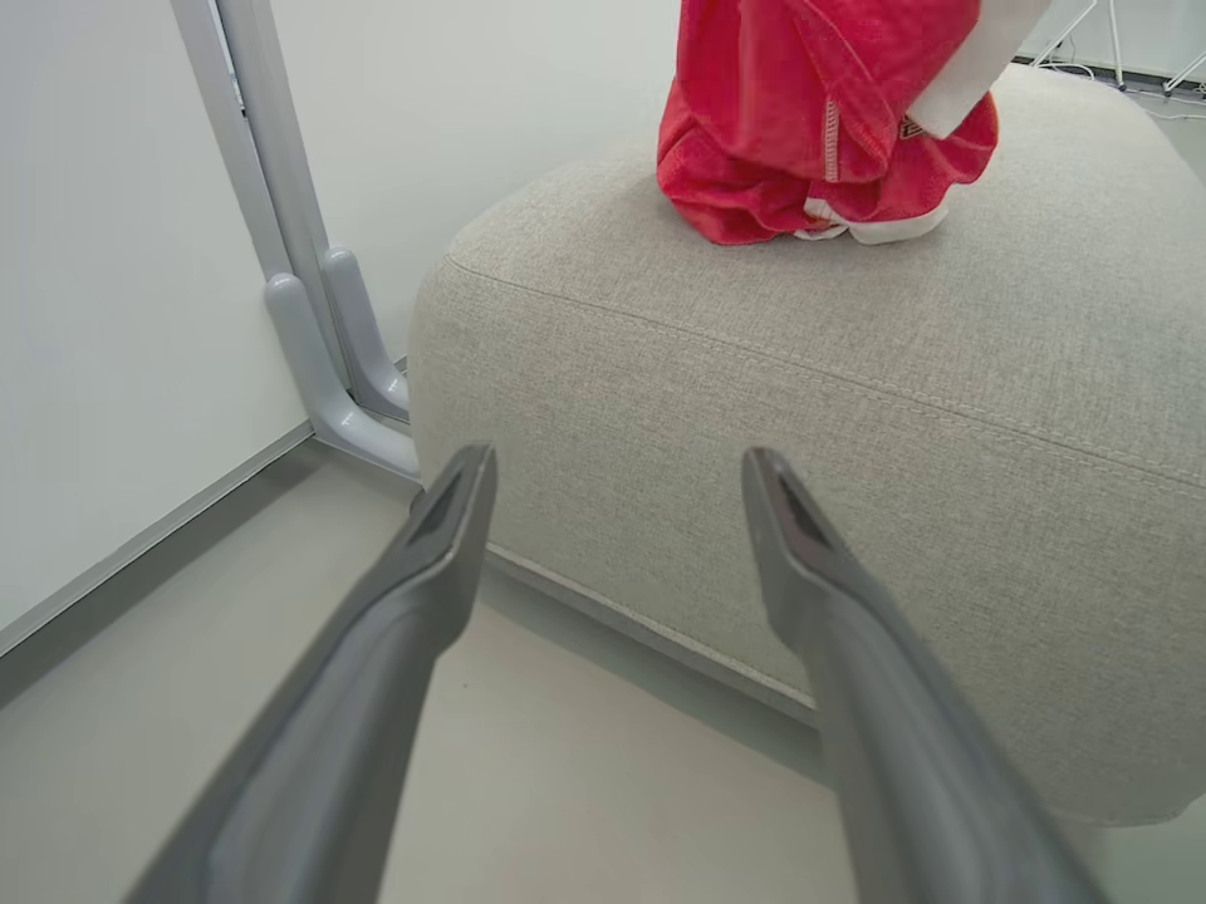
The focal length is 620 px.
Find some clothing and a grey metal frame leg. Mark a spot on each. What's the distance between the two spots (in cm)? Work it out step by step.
Clothing: pixel (800, 127), depth ≈ 29.2 cm
Grey metal frame leg: pixel (338, 350), depth ≈ 65.6 cm
Offset across the image ≈ 38.0 cm
Depth offset = 65.6 - 29.2 = 36.4 cm
Distance = sqrt(offset across the image^2 + depth offset^2) = sqrt(38.0^2 + 36.4^2) = 52.6 cm
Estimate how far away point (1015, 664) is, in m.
0.294
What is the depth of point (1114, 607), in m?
0.265
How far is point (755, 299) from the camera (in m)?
0.327
